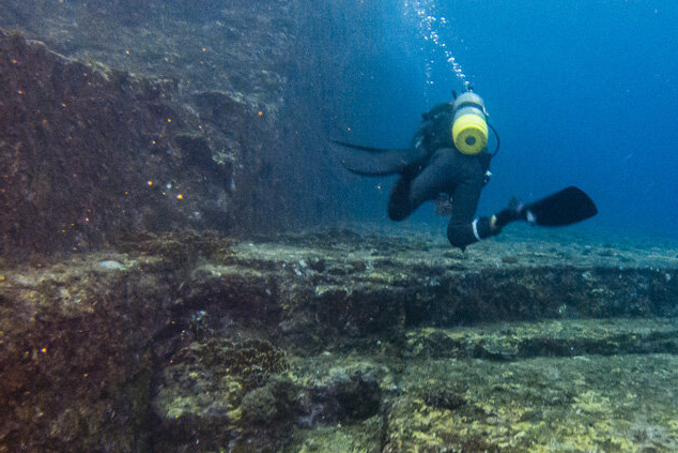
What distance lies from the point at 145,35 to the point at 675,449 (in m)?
9.45

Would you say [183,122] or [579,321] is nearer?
[579,321]

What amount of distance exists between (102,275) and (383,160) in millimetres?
3432

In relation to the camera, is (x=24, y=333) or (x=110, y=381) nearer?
(x=24, y=333)

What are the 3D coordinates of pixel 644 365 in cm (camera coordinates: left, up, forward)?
(-257, -119, 343)

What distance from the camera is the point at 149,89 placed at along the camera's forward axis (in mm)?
5415

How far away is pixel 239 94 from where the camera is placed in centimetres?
761

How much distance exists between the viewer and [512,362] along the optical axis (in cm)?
341

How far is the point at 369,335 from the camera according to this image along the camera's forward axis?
396 centimetres

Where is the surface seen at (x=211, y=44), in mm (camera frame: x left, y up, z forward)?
(2545, 3534, 8709)

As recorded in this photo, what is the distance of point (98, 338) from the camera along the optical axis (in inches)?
114

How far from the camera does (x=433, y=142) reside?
529 cm

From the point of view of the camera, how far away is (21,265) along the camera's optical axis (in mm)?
3112

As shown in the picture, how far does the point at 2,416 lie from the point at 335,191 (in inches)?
447

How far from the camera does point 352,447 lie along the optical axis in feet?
9.05

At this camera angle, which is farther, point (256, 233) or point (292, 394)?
point (256, 233)

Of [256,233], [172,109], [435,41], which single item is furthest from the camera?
[435,41]

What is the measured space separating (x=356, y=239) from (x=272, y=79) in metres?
3.78

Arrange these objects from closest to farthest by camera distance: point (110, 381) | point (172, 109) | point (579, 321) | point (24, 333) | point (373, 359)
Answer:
1. point (24, 333)
2. point (110, 381)
3. point (373, 359)
4. point (579, 321)
5. point (172, 109)

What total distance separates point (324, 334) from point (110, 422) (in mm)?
1879

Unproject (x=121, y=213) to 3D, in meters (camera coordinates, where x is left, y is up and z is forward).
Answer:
(2.27, 0.11, 4.34)

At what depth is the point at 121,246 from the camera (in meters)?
4.00

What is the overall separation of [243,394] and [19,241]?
2.15 m
